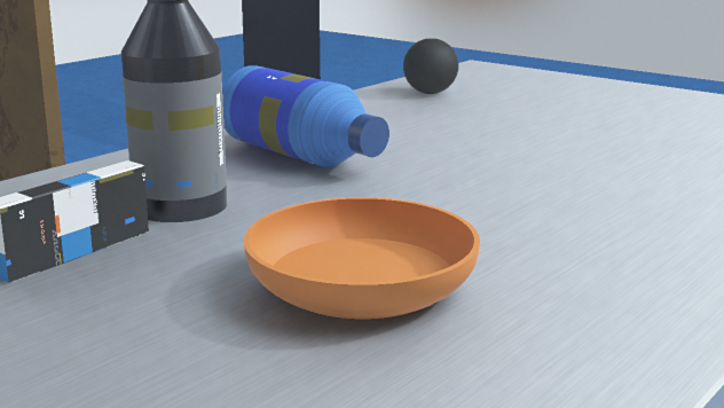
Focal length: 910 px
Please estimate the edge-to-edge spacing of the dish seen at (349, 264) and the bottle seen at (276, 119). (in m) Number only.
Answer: 0.108
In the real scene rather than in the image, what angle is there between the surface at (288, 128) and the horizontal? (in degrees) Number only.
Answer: 89
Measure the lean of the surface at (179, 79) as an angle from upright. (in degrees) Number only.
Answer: 1
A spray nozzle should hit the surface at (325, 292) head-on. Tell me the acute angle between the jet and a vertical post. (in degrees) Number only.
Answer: 81
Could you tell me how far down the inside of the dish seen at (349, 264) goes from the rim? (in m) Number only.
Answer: 0.021
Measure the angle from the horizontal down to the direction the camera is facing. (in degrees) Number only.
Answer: 20
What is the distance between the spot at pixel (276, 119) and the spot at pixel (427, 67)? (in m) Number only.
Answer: 0.263
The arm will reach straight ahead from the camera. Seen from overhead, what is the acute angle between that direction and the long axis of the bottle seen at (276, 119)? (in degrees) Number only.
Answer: 44
